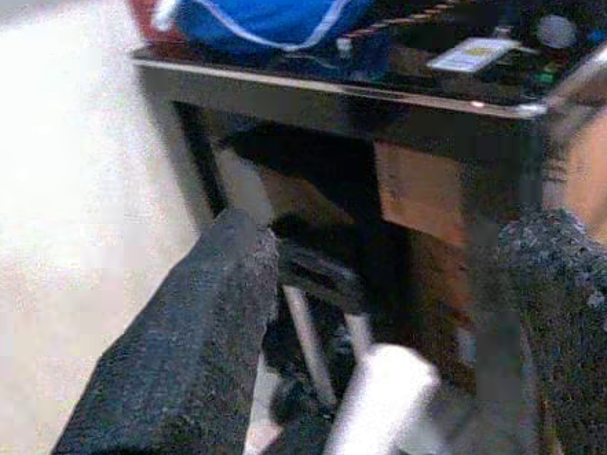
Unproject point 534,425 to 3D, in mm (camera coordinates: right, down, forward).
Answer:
(299, 256, 702)

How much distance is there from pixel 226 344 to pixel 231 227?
1.13 inches

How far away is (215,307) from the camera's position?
73 millimetres

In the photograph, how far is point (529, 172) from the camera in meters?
0.490

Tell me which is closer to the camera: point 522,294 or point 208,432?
point 208,432

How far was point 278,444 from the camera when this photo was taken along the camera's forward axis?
99.3 cm

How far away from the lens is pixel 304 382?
41.24 inches

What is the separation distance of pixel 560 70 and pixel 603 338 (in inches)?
19.78

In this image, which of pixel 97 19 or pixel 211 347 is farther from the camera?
pixel 97 19

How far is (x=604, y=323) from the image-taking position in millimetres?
67

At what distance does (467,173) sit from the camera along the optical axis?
0.538m

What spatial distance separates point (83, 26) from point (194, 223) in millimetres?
443

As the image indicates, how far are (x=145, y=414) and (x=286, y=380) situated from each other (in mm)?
1037

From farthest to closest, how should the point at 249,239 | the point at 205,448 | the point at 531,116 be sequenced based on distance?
the point at 531,116, the point at 249,239, the point at 205,448

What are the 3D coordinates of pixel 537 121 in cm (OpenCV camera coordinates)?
(20.4, -9.2, 46.3)

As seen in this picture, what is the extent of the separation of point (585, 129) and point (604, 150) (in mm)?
116

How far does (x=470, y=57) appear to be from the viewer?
573mm

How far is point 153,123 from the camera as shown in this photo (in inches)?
42.92

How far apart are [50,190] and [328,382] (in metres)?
0.598

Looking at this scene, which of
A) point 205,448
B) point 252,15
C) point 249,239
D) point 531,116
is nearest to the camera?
point 205,448

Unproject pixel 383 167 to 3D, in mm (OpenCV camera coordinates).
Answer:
(116, -86, 784)

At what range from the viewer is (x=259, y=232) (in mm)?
97

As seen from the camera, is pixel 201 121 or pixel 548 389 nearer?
pixel 548 389
